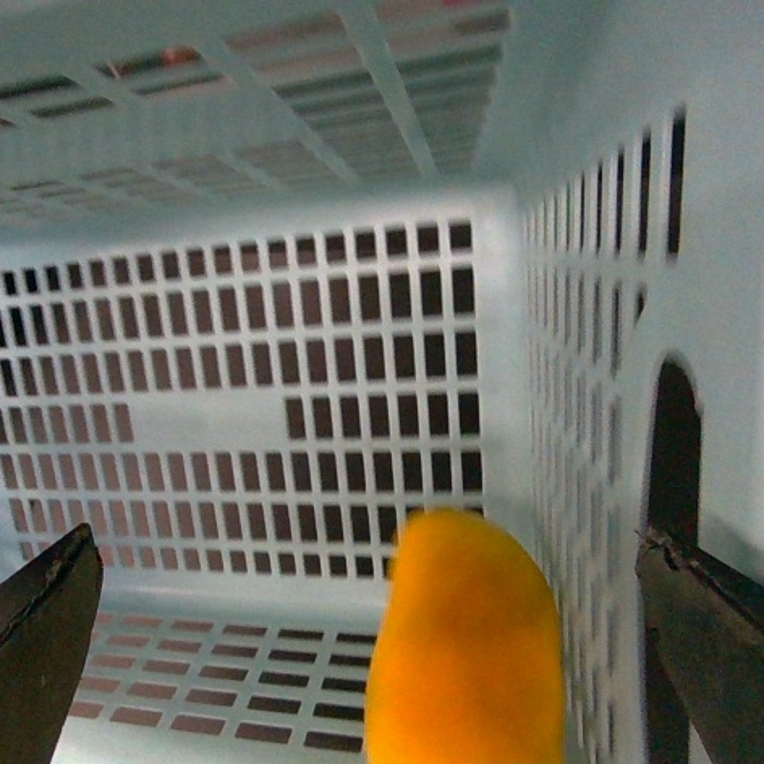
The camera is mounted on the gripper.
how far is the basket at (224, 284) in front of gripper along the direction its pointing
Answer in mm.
217 millimeters
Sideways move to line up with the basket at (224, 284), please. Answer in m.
left: 0.046 meters
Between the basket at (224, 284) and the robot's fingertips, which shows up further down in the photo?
the robot's fingertips
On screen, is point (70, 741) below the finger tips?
yes
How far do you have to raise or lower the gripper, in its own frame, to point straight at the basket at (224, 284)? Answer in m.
down: 0.038 meters
